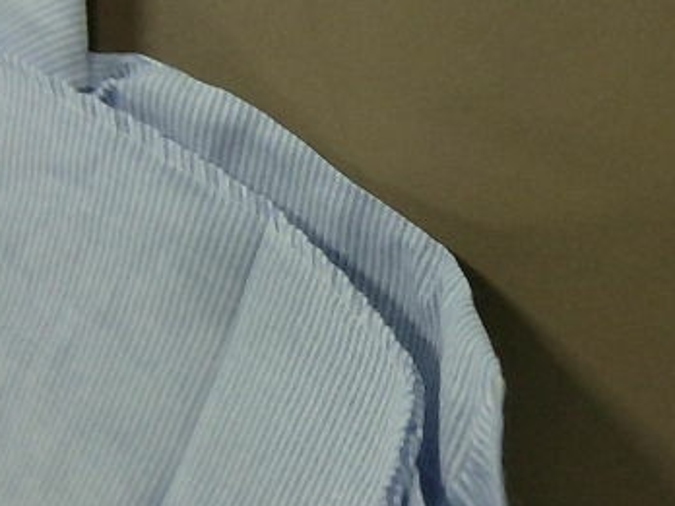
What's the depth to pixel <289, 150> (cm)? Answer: 24.4cm
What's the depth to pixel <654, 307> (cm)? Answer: 21.5cm
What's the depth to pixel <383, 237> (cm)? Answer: 23.2cm
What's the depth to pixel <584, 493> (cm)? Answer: 22.7cm
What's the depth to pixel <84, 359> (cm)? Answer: 25.2cm
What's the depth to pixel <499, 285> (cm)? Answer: 22.9cm
